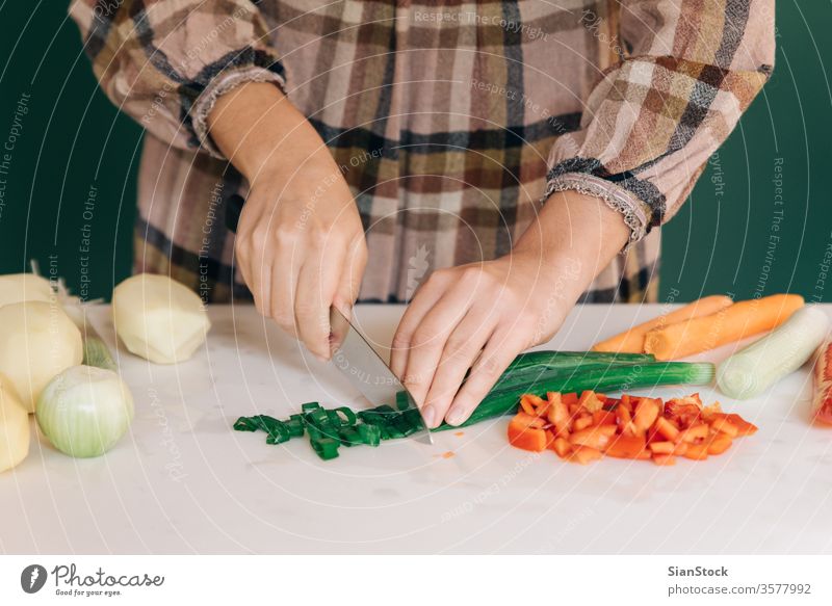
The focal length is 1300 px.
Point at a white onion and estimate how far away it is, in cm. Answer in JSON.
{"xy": [84, 411], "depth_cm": 92.9}
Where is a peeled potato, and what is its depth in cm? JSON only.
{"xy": [159, 318], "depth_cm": 107.2}
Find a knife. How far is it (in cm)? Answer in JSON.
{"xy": [355, 353], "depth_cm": 103.6}
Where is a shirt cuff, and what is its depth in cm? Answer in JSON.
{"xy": [609, 199], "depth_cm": 104.8}
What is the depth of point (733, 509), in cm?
89.5
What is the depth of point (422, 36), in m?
1.189
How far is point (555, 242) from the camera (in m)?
1.038
